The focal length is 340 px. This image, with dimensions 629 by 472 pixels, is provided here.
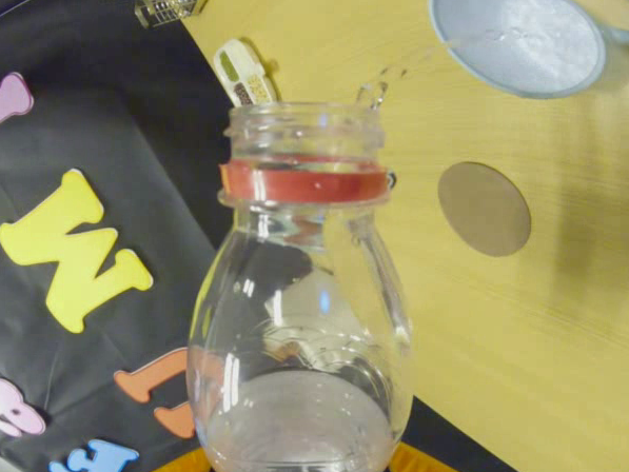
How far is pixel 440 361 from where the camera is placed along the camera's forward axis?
471 mm

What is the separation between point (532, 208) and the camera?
0.222m

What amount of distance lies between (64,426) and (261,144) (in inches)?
40.76

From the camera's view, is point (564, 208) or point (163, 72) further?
point (163, 72)

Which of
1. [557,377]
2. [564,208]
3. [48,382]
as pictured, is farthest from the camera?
[48,382]

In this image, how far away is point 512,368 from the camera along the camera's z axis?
1.030 feet

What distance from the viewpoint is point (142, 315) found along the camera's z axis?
0.682 meters

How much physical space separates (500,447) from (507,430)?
0.077 m

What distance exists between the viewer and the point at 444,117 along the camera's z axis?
253 millimetres

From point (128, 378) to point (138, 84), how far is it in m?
0.816

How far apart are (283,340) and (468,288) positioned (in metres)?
0.315

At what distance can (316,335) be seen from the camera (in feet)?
0.228

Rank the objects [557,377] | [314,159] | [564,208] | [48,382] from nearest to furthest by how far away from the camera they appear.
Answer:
[314,159]
[564,208]
[557,377]
[48,382]

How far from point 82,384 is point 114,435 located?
20.7 cm

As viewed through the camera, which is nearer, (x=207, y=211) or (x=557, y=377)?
(x=557, y=377)

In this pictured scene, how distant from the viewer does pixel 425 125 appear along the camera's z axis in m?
0.275

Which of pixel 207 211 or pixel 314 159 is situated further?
pixel 207 211

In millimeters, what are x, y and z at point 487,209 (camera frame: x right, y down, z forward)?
(146, -32, 263)

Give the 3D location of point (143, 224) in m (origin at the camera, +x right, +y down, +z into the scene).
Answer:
(-0.365, -0.041, 0.670)

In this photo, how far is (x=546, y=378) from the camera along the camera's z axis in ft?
0.876

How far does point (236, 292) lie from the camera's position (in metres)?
0.072

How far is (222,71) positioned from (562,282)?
55.3 centimetres

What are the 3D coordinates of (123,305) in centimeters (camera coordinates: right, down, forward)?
(-43.0, 16.2, 66.4)
